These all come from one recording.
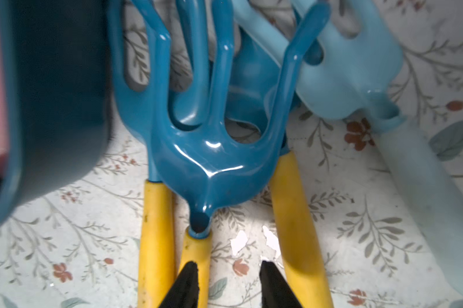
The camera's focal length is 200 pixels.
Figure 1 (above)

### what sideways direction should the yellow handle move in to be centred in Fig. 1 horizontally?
left

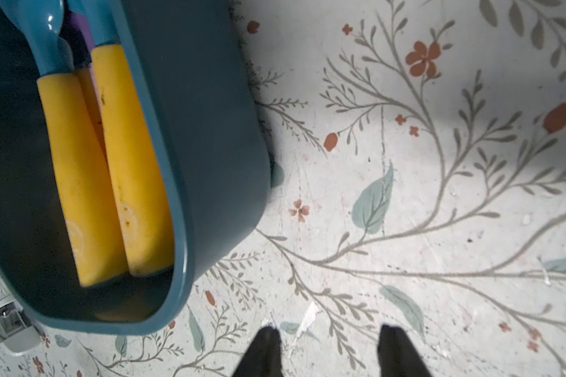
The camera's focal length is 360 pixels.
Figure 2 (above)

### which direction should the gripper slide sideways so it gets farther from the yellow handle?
right

